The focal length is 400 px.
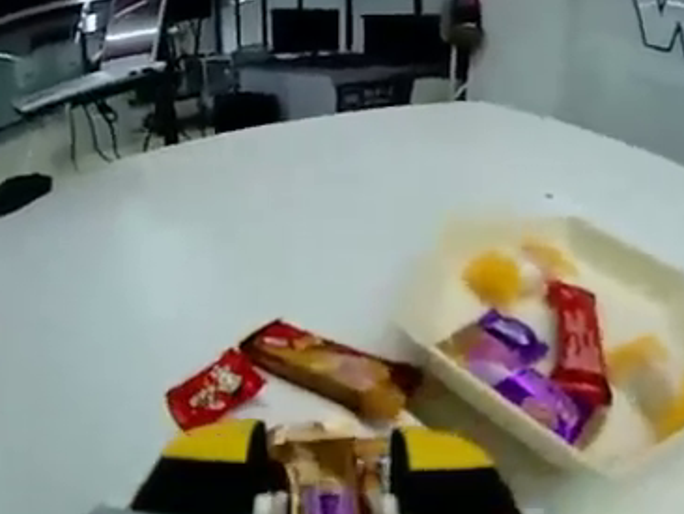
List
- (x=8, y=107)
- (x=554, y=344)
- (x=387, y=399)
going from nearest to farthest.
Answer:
(x=387, y=399), (x=554, y=344), (x=8, y=107)

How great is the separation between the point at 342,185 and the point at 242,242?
14.5 centimetres

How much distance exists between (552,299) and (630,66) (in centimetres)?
239.6

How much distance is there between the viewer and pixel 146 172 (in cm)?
45.5

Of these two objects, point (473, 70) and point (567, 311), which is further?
point (473, 70)

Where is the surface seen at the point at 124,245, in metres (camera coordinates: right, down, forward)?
(-0.183, -0.008, 0.295)

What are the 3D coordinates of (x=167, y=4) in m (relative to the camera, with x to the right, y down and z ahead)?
(-0.284, -0.417, 0.502)

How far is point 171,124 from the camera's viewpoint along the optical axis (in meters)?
0.764

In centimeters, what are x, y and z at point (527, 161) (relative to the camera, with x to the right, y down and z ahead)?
(27.6, -13.8, 52.1)

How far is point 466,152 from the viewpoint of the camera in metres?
0.537

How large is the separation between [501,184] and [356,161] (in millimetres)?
183

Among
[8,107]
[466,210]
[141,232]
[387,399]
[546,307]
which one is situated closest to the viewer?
[387,399]

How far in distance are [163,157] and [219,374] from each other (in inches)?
17.21

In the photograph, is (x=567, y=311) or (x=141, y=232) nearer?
(x=567, y=311)

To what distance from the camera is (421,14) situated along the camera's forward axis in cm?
294.9

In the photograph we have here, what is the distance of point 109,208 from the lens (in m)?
0.360

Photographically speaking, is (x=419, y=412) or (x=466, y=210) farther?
(x=466, y=210)

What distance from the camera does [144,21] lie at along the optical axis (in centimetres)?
55.0

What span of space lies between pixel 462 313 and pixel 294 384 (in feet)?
0.340

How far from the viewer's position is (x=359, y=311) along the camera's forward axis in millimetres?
235

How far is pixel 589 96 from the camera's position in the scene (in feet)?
6.178

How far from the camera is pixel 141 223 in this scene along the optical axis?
0.332m

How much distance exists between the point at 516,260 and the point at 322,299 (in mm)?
125
